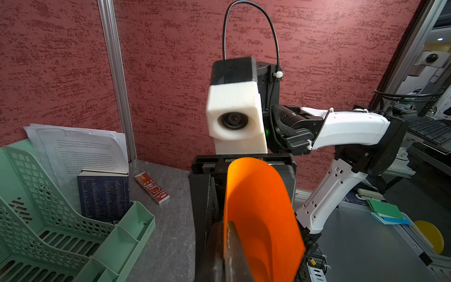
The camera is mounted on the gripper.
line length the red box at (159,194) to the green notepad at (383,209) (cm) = 97.3
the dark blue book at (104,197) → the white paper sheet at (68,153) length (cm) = 15.3
